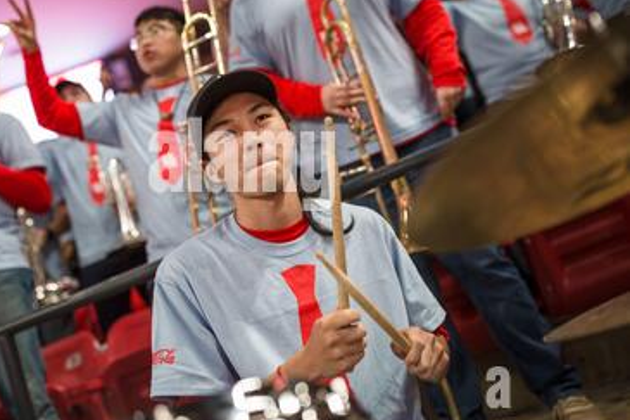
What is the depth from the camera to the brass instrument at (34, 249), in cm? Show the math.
Opposite edges: (23, 209), (46, 306)
Real span across the line of sight ≈ 30.4 cm
Span in the image = √((46 - 23)² + (306 - 209)²) = 100 px
Focal length ≈ 910 px
Distance = focal length × real span / span in the image = 910 × 30.4 / 100 = 276.6 cm
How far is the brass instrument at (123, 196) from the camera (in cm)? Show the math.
Opposite edges: (112, 158), (134, 243)
Real span across the line of sight ≈ 24.7 cm
Span in the image = √((134 - 112)² + (243 - 158)²) = 88 px
Distance = focal length × real span / span in the image = 910 × 24.7 / 88 = 255.4 cm
